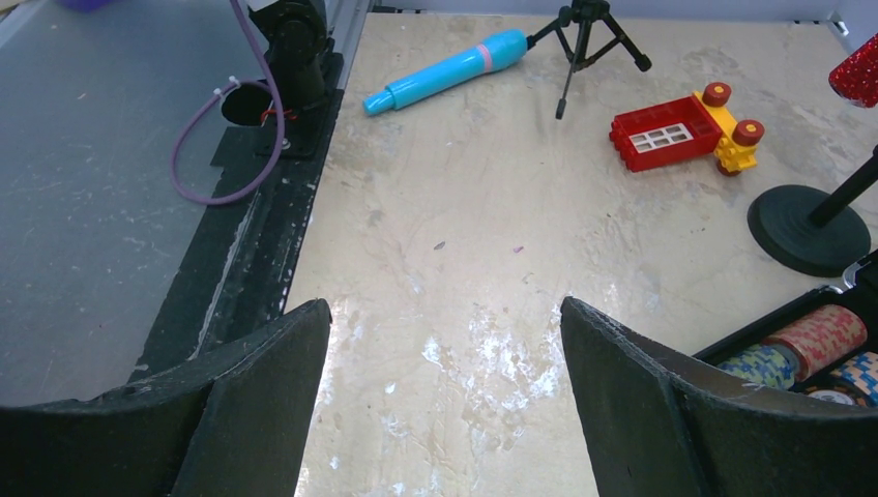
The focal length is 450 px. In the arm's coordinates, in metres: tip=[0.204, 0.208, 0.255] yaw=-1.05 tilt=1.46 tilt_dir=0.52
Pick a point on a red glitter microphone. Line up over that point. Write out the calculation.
Red glitter microphone: at (854, 75)
Where the gripper would land: (444, 480)
Offset right in the picture ≈ 0.298 m
Offset up in the picture ≈ 0.228 m
Picture right, in the arm's axes = (cos(yaw), sin(yaw)) = (cos(-1.05), sin(-1.05)) = (0.498, -0.867)
Picture up, in the arm's axes = (-sin(yaw), cos(yaw)) = (0.867, 0.498)
Move = offset right * picture right + offset up * picture up = 0.298 * (0.498, -0.867) + 0.228 * (0.867, 0.498) = (0.346, -0.145) m
New position = tip + move = (0.204, 0.208) + (0.346, -0.145) = (0.550, 0.063) m
Distance to move = sqrt(0.346^2 + (-0.145)^2) = 0.375 m
Lined up to begin with (within 0.02 m)? 0.375 >= 0.02, so no
